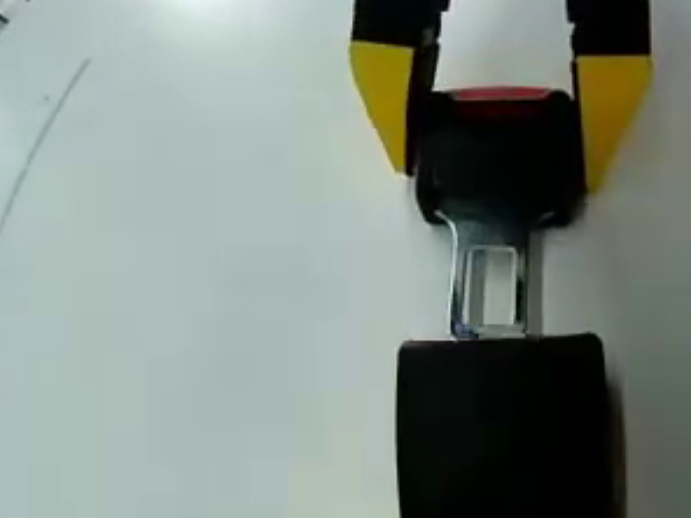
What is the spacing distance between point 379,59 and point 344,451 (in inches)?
4.50

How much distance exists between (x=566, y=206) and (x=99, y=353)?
184 mm

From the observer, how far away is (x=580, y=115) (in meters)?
0.130

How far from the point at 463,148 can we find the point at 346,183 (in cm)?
4.7

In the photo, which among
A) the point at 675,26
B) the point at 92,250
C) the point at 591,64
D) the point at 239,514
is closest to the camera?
the point at 591,64

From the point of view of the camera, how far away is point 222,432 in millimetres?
150

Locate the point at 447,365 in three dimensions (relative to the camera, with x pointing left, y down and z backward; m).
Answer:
(-0.022, 0.023, -0.104)

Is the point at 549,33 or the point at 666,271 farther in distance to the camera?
the point at 549,33

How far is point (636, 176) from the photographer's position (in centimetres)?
13.8

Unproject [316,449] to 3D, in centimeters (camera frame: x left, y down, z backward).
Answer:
(1.1, 5.4, -13.7)

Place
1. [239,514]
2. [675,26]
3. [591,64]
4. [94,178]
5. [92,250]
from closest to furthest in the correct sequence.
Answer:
[591,64] → [239,514] → [675,26] → [92,250] → [94,178]

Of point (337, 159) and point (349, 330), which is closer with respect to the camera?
point (349, 330)

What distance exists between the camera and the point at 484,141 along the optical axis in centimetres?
14.0

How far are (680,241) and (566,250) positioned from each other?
36 mm

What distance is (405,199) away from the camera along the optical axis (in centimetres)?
16.3

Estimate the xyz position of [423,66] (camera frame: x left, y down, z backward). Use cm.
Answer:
(-2.1, -5.9, -14.2)

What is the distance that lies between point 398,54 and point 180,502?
0.155 m

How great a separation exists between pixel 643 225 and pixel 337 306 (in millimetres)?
98

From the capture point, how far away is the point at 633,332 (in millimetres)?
118

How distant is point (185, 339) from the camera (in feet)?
0.561

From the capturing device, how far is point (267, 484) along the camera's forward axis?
137 millimetres

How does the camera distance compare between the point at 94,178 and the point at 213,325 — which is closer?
the point at 213,325

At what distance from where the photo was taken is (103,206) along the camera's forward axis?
226 millimetres
